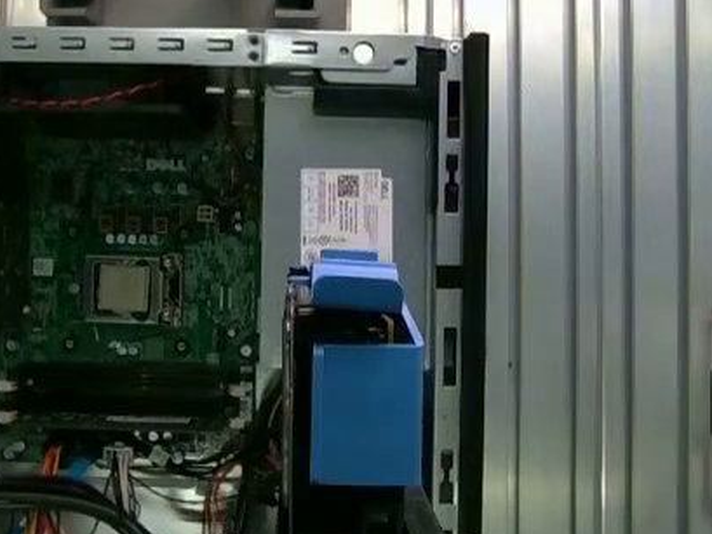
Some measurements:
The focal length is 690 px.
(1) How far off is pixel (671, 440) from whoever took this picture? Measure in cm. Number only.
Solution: 50.6
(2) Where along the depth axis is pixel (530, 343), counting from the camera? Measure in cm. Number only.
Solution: 49.5
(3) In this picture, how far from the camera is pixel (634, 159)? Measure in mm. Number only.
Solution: 497
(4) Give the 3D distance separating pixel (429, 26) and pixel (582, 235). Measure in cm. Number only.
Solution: 18.1
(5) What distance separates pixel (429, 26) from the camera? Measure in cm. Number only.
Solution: 48.0
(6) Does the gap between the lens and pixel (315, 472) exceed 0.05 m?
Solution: yes
